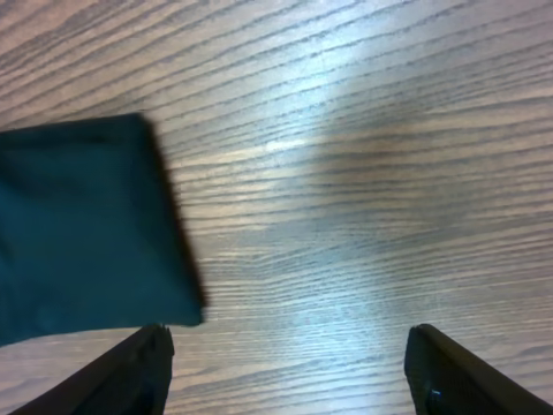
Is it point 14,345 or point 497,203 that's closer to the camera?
point 497,203
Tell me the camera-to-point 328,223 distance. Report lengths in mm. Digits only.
243
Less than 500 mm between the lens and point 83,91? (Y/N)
Y
